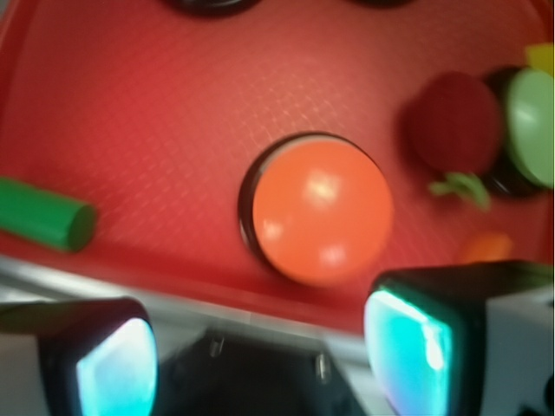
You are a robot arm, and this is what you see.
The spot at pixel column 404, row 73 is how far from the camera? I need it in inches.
6.9 in from the camera.
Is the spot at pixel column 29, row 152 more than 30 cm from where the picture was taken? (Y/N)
N
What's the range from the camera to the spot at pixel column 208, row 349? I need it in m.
Estimated at 0.153 m.
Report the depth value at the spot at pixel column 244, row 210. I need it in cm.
Depth: 15.5 cm.
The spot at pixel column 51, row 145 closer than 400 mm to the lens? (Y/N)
Y
